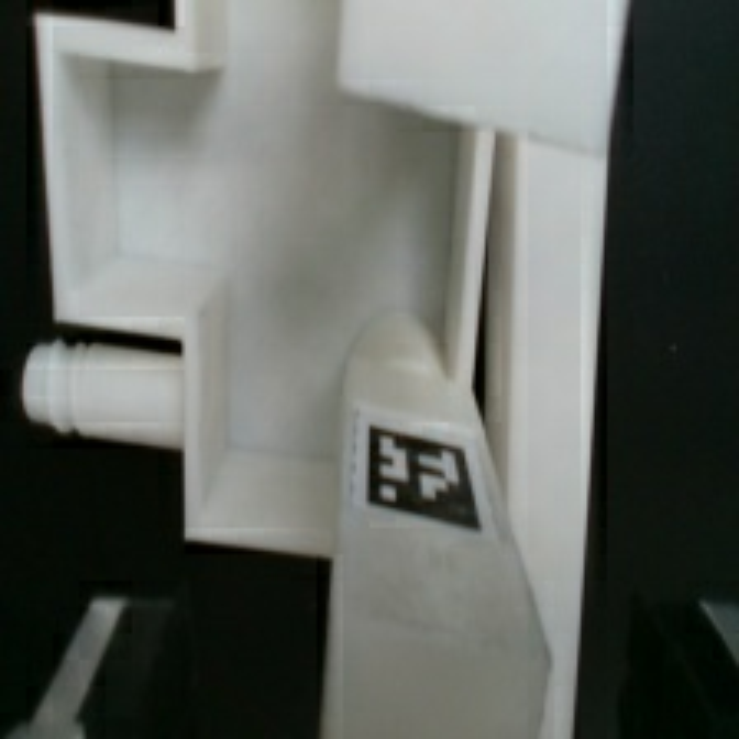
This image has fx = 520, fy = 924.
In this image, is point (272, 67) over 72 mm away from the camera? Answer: yep
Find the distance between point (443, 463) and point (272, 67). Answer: around 76 mm
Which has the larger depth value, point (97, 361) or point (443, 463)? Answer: point (97, 361)
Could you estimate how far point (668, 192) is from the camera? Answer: around 145 mm
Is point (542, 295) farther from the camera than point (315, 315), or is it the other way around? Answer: point (315, 315)
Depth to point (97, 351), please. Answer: around 145 mm
